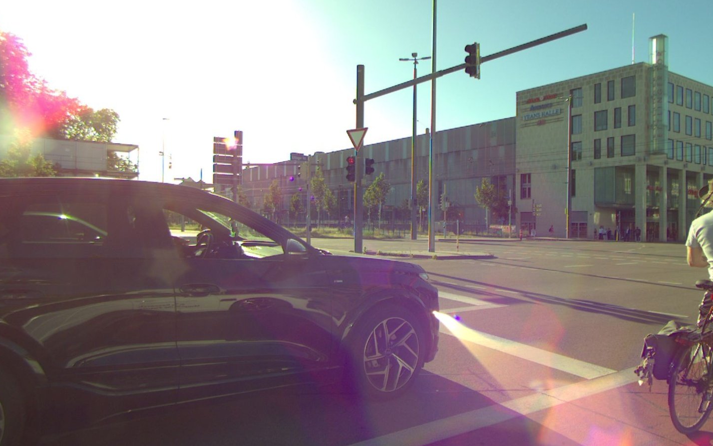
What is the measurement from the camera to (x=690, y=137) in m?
69.3

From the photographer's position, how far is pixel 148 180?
3.19 meters

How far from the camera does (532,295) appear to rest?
29.8ft

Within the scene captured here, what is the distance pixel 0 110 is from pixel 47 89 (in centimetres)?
489

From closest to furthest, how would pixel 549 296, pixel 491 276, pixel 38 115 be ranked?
pixel 549 296
pixel 491 276
pixel 38 115

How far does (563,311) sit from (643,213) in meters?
77.6

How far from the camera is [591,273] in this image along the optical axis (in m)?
12.8

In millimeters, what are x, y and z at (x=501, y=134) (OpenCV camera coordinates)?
(22440, -13170, 76934)

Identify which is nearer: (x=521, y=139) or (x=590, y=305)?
(x=590, y=305)

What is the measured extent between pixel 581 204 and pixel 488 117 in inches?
794

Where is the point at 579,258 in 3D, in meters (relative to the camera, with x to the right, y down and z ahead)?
(7.89, 1.21, 17.80)

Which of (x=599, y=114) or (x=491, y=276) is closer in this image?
(x=491, y=276)

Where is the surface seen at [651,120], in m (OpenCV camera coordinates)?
(35.75, -12.01, 61.15)

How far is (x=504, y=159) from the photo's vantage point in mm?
76607

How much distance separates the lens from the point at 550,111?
2771 inches

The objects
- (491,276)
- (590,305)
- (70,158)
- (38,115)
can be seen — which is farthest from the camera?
(38,115)

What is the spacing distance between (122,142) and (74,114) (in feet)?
81.0

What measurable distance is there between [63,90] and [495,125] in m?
61.8

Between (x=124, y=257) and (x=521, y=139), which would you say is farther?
(x=521, y=139)

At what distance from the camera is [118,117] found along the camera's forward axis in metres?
64.9

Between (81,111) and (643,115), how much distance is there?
7121cm

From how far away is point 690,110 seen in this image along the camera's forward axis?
69.4 meters

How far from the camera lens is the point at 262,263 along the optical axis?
3222 millimetres
